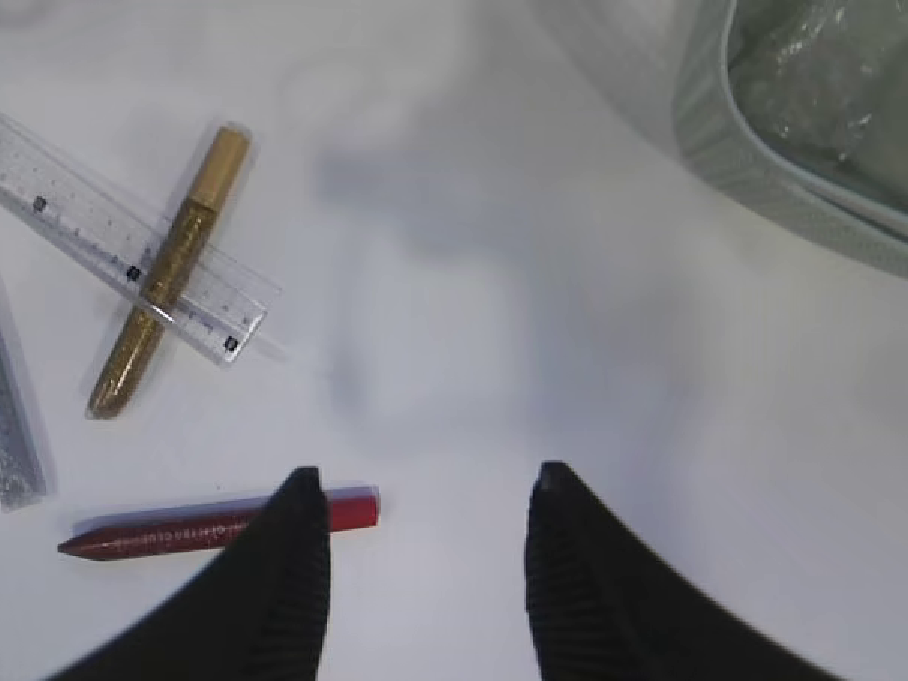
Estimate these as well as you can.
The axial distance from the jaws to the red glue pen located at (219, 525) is 5.7 in.
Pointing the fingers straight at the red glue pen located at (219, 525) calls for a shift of 3.2 in left and 4.9 in down.
